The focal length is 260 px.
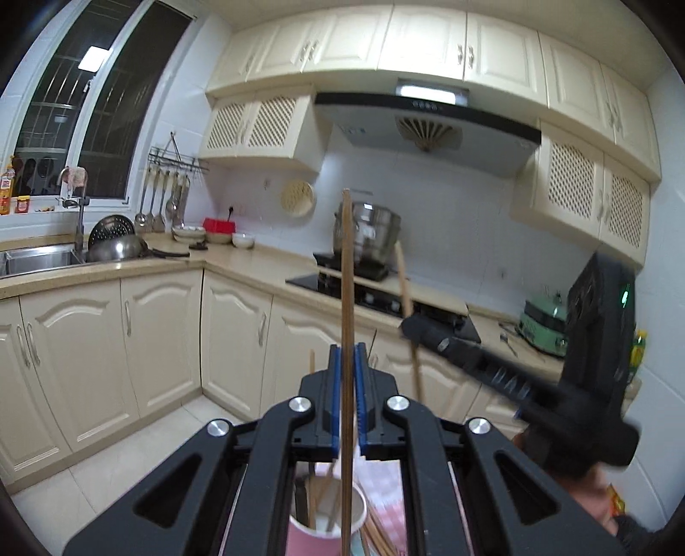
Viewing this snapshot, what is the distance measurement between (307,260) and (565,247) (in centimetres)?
147.3

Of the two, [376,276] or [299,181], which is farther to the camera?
[299,181]

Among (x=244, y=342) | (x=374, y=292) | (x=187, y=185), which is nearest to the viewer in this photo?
(x=374, y=292)

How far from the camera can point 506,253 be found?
1164mm

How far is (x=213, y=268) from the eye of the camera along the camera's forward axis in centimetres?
105.2

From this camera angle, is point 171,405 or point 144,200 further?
point 144,200

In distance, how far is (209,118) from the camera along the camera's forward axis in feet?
4.249

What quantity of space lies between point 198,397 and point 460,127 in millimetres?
1832

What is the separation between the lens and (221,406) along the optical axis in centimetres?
120.4

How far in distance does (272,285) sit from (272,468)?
93.6cm

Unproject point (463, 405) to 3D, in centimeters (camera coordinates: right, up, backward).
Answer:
(40.9, -41.1, -77.6)

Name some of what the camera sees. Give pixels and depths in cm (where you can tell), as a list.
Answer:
- chopsticks (348, 300)
- cabinets (159, 342): 90.7 cm

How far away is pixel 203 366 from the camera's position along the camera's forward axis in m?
1.190

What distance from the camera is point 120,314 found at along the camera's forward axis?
2.276 feet

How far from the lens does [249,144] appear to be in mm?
1215

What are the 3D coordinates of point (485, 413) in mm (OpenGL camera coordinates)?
(493, -448, -752)

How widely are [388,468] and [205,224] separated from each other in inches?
66.15

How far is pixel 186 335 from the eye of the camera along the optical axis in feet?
3.496
